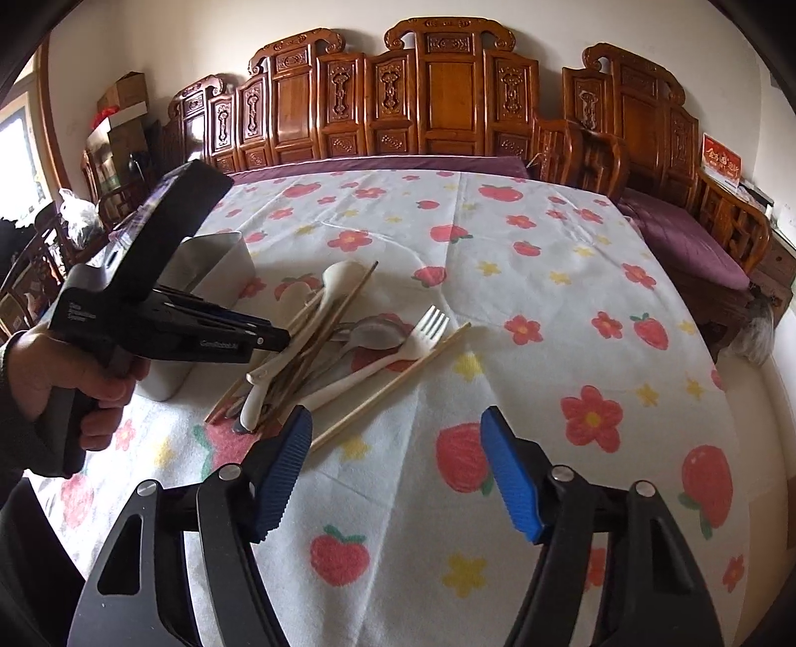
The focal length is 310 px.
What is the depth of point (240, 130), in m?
1.160
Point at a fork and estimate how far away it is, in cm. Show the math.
Pixel: (429, 329)
Opposite edges: (324, 405), (447, 317)
Apparent span = sqrt((447 - 324)^2 + (405 - 317)^2) = 151 px
Physical span: about 12.2 cm
Depth = focal length * physical span / apparent span = 310 * 12.2 / 151 = 25.0 cm
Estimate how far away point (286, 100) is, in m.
1.045
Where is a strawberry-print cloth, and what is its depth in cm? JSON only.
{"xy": [396, 544], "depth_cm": 14.8}
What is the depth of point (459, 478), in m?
0.174
